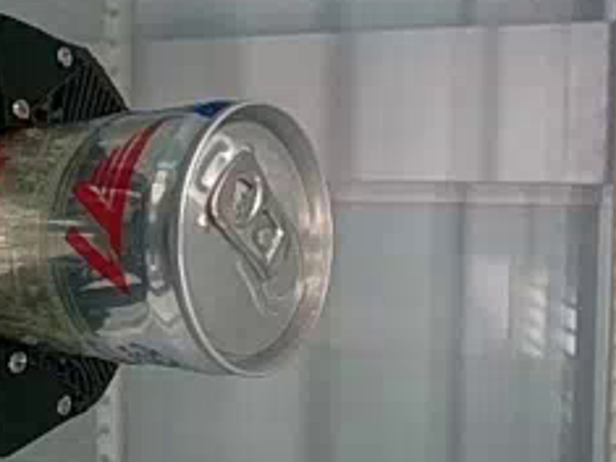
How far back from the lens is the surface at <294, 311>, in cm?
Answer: Roughly 13.9 centimetres
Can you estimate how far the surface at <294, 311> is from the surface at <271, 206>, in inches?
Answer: Roughly 1.1 inches
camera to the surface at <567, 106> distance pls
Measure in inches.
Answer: Roughly 11.5 inches
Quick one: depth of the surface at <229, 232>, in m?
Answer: Roughly 0.120 metres
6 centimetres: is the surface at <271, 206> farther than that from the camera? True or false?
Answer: True
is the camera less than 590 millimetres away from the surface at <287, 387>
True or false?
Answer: True
